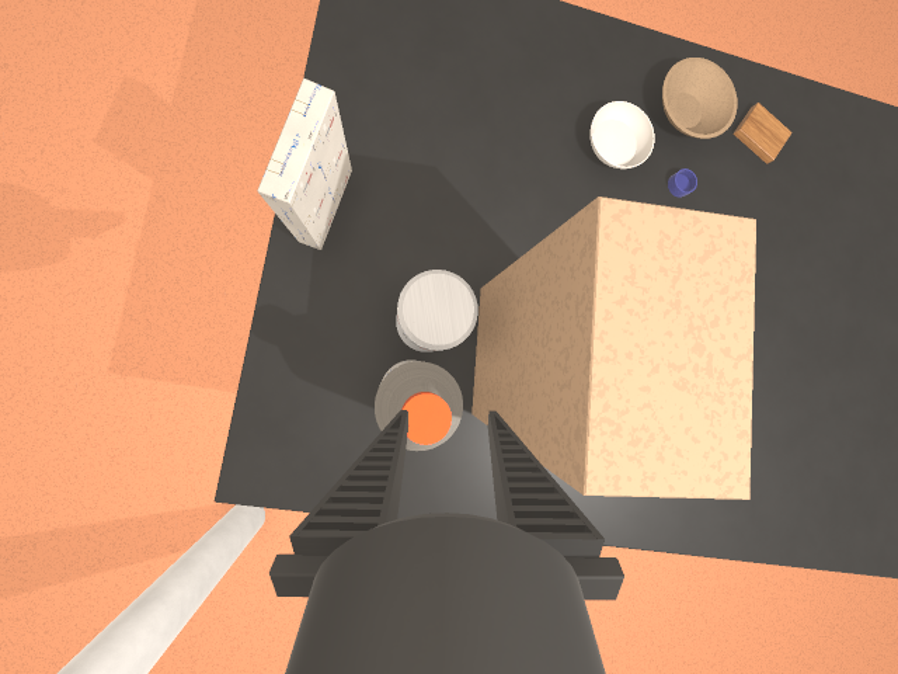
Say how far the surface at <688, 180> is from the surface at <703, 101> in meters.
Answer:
0.106 m
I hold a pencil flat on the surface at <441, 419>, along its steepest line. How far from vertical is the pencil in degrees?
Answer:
90°
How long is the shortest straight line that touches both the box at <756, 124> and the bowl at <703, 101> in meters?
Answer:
0.029 m
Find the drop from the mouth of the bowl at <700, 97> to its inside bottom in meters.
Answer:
0.024 m
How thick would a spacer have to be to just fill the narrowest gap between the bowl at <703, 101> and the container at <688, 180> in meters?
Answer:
0.035 m
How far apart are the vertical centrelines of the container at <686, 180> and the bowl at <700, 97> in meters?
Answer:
0.098 m
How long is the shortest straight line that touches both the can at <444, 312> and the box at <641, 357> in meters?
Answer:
0.027 m
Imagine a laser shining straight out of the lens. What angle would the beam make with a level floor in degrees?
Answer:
81°
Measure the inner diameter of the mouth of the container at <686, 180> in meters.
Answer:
0.027 m
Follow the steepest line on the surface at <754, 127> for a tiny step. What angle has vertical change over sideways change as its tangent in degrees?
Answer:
1°
